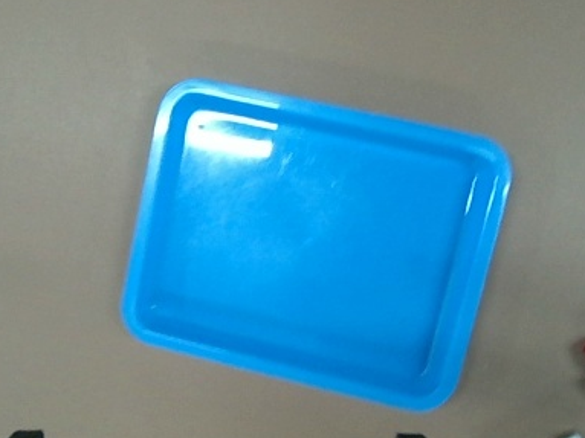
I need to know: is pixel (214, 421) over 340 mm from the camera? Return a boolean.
True
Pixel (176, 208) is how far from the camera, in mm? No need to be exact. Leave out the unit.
595
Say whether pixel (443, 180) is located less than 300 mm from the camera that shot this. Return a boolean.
False
